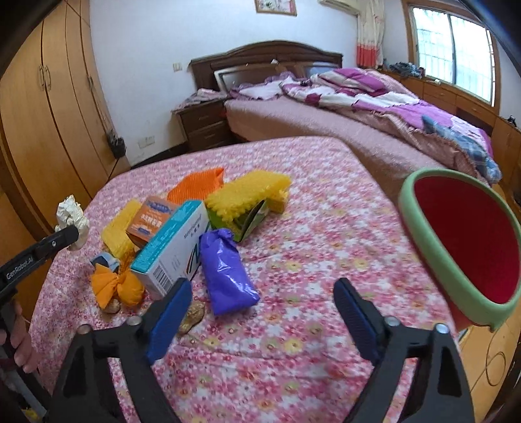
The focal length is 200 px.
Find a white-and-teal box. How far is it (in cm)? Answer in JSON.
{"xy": [173, 247], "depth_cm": 14.1}
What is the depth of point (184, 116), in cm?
145.0
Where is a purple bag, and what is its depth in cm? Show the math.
Position in the image: (226, 270)
Edges: (204, 275), (244, 266)
Size in the image = √((244 - 204)² + (275 - 266)²) = 41 px
Physical size ≈ 3.3 cm
Depth = focal length × physical size / size in the image = 200 × 3.3 / 41 = 16.1 cm
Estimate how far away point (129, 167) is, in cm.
163.8
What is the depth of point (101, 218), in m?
0.284
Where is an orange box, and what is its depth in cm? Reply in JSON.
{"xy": [153, 218], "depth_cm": 16.8}
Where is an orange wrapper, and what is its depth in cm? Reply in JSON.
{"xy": [116, 288], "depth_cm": 15.1}
